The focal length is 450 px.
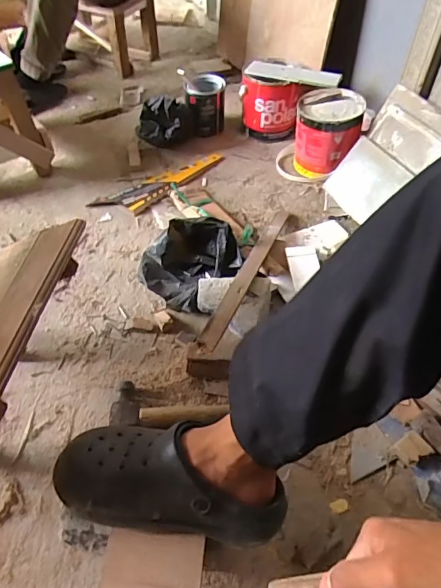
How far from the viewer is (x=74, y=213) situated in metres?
1.02

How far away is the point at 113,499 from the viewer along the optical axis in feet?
1.65

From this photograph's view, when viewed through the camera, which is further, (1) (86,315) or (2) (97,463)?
(1) (86,315)

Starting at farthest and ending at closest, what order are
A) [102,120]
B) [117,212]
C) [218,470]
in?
[102,120] > [117,212] > [218,470]

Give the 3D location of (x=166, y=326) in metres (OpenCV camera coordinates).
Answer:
(-0.097, 0.059, 0.814)

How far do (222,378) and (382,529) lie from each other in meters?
0.46

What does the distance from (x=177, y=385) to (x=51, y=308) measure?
0.985ft

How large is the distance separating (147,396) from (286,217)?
50.9 cm

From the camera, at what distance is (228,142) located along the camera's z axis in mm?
1215

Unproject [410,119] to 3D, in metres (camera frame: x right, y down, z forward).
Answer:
(0.388, -0.357, 0.933)

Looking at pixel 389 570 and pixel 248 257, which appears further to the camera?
pixel 248 257

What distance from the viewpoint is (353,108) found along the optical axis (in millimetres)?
1022

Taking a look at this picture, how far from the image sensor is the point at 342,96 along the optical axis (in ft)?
3.44

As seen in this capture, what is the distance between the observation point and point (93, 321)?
838 mm

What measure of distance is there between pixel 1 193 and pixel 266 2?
838 mm

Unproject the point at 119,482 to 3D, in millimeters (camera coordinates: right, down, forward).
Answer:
(-112, 210, 504)

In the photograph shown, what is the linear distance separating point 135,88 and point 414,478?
1.33 meters

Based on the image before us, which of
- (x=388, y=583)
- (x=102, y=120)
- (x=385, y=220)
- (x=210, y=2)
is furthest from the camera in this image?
(x=210, y=2)

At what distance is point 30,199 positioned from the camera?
1.05 m

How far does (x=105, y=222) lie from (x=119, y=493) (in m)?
0.64

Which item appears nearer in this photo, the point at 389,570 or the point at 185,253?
the point at 389,570

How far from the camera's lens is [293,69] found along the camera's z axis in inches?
44.02

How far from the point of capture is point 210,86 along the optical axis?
3.797 feet
